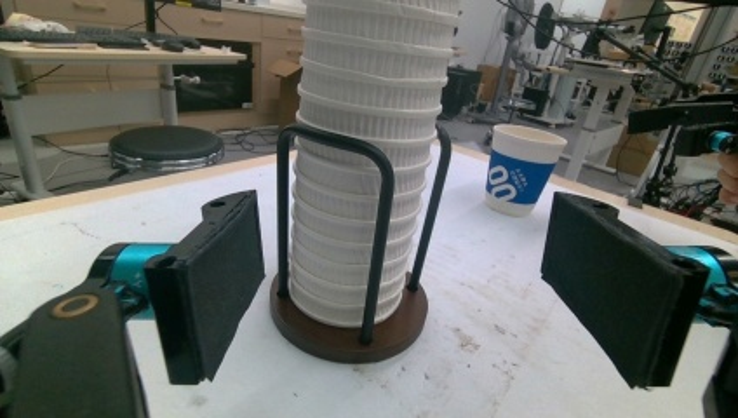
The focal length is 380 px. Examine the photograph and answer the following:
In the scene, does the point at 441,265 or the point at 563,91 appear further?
the point at 563,91

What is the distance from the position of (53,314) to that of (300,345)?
0.576 ft

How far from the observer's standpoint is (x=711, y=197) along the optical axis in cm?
242.1

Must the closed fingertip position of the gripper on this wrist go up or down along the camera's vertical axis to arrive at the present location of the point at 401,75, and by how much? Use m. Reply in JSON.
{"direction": "up", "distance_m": 0.067}

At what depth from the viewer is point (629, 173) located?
3050mm

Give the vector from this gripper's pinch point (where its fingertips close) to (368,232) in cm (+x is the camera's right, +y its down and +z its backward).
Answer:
(-1.0, 0.5, -8.7)

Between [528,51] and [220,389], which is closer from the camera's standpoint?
[220,389]

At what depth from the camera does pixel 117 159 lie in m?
1.048

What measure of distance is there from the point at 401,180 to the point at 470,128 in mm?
3786

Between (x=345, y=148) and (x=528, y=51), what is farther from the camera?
(x=528, y=51)

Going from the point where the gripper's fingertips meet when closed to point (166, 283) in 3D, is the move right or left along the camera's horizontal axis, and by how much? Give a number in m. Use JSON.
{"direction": "left", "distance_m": 0.045}

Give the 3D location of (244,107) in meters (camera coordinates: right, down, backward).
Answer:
(-0.904, -0.737, -2.734)

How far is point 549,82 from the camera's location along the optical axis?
4085mm

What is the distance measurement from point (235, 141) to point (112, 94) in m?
0.923

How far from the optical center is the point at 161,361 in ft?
0.671

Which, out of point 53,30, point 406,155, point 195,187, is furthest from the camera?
point 53,30

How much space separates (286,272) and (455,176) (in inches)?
14.20

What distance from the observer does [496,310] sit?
28.0cm

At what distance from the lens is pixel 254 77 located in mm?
2703

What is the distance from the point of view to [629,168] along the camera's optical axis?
3031mm

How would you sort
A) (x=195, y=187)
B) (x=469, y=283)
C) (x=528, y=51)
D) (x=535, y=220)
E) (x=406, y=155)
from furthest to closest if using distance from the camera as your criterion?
(x=528, y=51) > (x=535, y=220) > (x=195, y=187) > (x=469, y=283) > (x=406, y=155)

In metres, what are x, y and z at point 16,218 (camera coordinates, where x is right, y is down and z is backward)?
(-0.290, 0.008, -0.308)

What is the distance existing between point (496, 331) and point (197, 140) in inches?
45.38

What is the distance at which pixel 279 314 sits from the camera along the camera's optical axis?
0.765ft

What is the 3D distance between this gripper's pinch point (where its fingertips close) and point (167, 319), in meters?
0.066

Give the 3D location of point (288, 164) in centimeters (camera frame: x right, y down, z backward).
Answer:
(-4.5, -2.4, -20.9)

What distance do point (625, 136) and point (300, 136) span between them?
11.456ft
